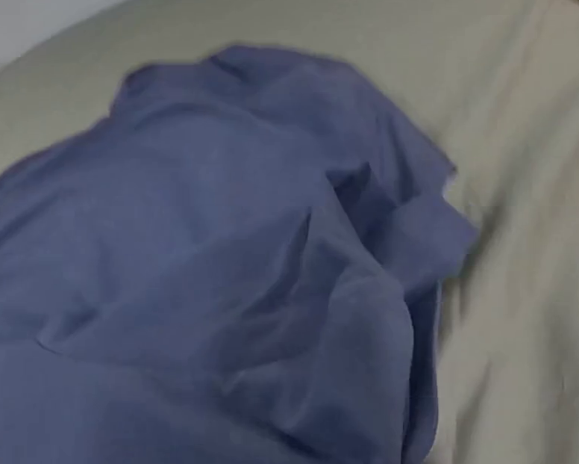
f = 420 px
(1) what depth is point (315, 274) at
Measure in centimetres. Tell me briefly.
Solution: Point (315, 274) sits 18.5 centimetres from the camera.
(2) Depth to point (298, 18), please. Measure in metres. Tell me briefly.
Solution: The z-distance from the camera to point (298, 18) is 0.462 metres.
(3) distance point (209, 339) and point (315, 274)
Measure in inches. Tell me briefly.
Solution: From point (209, 339) to point (315, 274) it is 2.2 inches.
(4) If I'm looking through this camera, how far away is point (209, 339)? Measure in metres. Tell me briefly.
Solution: Point (209, 339) is at a depth of 0.186 metres.
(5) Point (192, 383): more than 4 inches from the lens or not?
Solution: yes
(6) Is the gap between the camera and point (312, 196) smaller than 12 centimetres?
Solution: no
